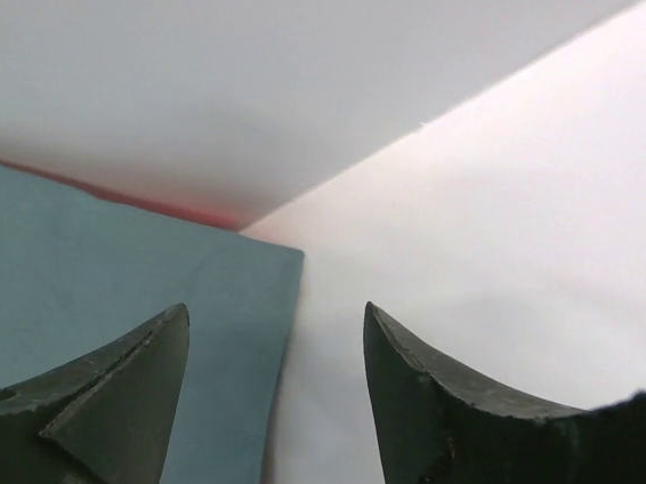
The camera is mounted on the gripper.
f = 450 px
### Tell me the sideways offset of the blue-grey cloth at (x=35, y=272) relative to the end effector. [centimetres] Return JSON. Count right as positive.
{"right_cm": -12.5}

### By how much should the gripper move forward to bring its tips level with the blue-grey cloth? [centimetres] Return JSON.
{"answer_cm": 5.8}

